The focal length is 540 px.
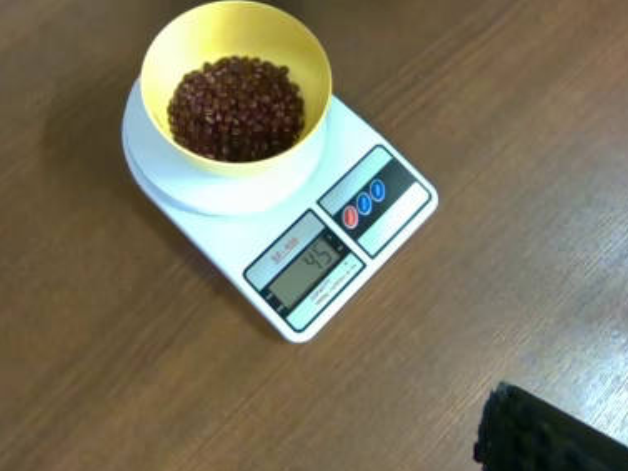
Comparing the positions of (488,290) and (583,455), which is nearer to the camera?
(583,455)

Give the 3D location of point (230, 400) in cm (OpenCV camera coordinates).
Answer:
(-5.6, 10.9, 35.6)

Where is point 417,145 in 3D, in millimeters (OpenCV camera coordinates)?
(78, -70, 434)

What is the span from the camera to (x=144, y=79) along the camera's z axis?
1.066 feet

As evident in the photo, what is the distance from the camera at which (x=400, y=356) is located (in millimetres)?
382

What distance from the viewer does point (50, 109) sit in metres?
0.402

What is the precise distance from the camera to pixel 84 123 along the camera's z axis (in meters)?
0.401

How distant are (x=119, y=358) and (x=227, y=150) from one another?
6.23 inches

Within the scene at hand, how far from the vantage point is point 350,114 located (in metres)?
0.406

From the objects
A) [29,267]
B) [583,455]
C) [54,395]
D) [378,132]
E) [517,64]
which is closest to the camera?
[583,455]

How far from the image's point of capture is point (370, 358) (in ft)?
1.242

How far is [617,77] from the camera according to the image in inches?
18.90

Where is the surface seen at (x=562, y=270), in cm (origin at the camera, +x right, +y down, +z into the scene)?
(17.7, 2.5, 41.8)

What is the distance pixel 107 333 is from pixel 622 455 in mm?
337

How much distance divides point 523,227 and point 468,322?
3.41 inches

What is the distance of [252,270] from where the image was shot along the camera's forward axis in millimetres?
362

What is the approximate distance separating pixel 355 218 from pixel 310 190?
37mm

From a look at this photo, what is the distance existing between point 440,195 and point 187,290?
0.202 meters

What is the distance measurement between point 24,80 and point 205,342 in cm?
25.8

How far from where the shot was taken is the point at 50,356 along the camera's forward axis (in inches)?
13.65

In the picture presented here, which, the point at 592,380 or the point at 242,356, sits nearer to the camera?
the point at 242,356

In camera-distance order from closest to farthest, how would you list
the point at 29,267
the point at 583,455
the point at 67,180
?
1. the point at 583,455
2. the point at 29,267
3. the point at 67,180

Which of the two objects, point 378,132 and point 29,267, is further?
point 378,132
